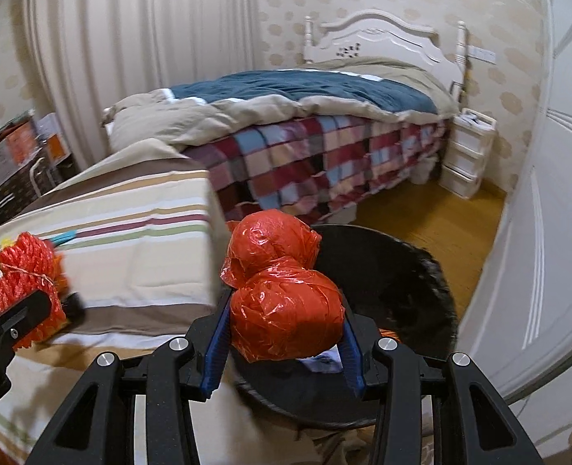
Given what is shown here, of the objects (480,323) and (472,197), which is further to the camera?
(472,197)

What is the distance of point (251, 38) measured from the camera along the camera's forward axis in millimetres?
1910

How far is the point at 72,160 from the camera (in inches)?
52.36

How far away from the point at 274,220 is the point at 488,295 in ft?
2.59

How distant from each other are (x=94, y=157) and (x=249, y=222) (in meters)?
2.11

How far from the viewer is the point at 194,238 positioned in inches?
9.44

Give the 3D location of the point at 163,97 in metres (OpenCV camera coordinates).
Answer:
(-0.540, -0.594, 0.910)

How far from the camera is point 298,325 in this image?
8.5cm

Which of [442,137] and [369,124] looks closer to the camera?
[369,124]

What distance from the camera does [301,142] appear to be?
64.6 cm

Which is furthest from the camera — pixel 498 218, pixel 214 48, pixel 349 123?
pixel 214 48

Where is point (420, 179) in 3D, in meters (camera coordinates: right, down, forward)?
(0.900, -0.352, 1.502)

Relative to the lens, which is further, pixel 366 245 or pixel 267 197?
pixel 267 197

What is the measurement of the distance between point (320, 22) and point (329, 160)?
7.103 ft

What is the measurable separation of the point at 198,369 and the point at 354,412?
0.19 meters

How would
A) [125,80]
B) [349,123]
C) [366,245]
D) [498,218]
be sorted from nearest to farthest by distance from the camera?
[366,245] < [349,123] < [498,218] < [125,80]

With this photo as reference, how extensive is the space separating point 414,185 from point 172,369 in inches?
69.91

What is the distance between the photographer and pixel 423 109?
1.00 m

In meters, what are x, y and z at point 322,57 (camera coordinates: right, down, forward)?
(0.362, -1.717, 2.041)

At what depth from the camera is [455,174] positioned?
139.0cm

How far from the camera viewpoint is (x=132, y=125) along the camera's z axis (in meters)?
0.53

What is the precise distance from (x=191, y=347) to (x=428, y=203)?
63.35 inches

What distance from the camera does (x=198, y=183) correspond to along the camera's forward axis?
0.33m
